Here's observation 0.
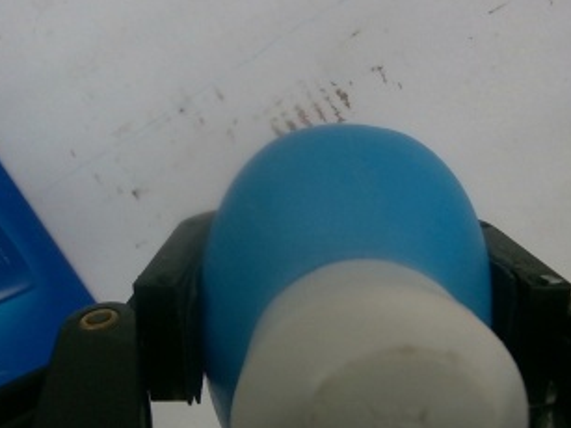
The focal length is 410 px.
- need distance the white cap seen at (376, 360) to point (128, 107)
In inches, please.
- 12.2 inches or so.
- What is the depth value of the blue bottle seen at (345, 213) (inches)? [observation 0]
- 3.1 inches, roughly.
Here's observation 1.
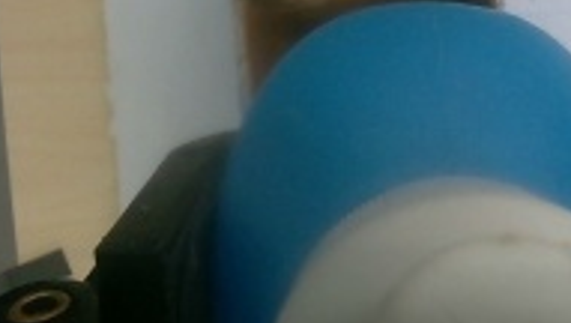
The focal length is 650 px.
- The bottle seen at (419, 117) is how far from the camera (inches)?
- 3.1 inches from the camera.
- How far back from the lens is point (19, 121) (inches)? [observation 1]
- Close to 18.5 inches.
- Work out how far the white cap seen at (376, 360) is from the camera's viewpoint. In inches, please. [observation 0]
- About 2.1 inches from the camera.
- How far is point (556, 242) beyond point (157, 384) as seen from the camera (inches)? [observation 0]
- The gap is 9.8 inches.
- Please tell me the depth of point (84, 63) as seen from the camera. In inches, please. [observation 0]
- Its depth is about 12.2 inches.
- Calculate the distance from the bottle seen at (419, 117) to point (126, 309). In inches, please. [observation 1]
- About 1.7 inches apart.
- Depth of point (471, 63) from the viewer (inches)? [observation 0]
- 12.0 inches.
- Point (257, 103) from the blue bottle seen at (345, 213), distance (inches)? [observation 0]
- Looks like 9.8 inches.
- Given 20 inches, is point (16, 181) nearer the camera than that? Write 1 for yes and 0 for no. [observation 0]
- 1
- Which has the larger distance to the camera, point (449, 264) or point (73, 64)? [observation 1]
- I think point (73, 64).
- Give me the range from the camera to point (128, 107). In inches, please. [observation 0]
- Around 12.4 inches.
